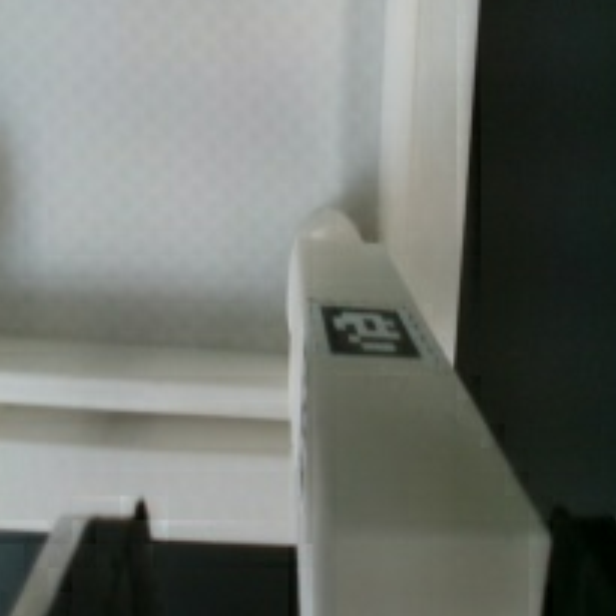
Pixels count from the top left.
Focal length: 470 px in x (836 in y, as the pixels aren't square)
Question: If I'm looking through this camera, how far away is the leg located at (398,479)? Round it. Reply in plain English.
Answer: The leg located at (398,479) sits about 7 cm away.

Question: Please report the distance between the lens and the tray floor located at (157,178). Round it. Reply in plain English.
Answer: Approximately 19 cm.

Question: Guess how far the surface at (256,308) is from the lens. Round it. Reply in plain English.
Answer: Somewhere near 20 cm.

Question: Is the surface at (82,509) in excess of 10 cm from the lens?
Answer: Yes.

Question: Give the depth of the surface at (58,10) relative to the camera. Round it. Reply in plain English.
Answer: About 18 cm.

